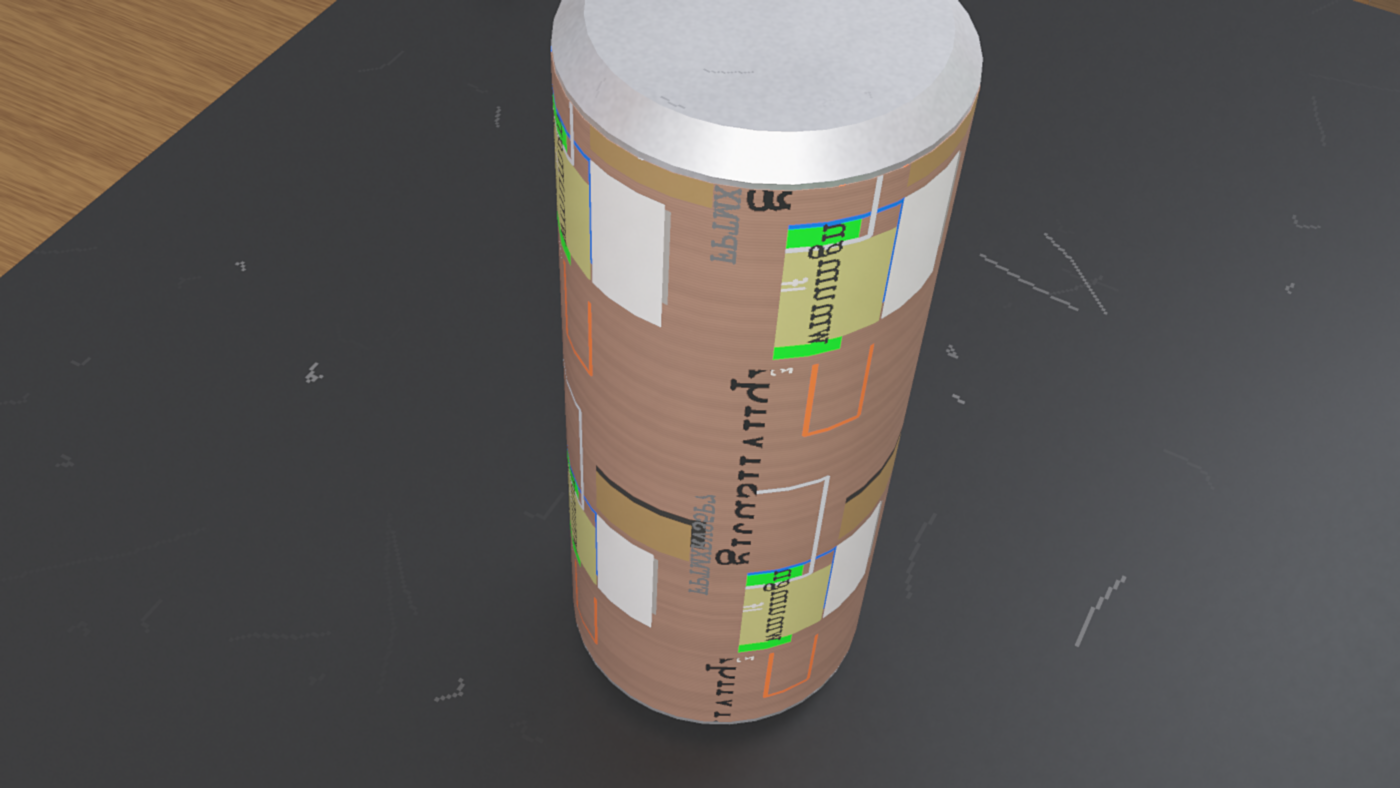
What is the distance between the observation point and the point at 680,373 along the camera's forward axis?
0.642ft

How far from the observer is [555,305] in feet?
1.095

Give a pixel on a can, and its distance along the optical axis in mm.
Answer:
(743, 321), 186 mm

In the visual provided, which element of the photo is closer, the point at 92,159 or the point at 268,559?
the point at 268,559

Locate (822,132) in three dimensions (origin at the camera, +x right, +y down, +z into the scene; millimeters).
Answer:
(14, -29, 169)

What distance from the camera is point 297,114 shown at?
37.2 cm

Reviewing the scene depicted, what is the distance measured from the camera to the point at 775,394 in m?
0.197

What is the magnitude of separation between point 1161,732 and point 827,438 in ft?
0.352

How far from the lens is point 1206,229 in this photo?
14.12 inches

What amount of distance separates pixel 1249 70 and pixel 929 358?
143mm

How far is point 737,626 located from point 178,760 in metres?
0.102

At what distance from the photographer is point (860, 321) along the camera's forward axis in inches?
7.51

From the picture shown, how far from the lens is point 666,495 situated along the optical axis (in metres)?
0.217

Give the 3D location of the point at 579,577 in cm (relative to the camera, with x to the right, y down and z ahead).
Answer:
(-2.1, 3.2, 25.9)

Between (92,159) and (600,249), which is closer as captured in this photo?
(600,249)

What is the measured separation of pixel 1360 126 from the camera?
1.268 feet

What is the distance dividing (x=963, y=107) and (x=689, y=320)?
0.042m

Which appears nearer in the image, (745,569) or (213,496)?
(745,569)
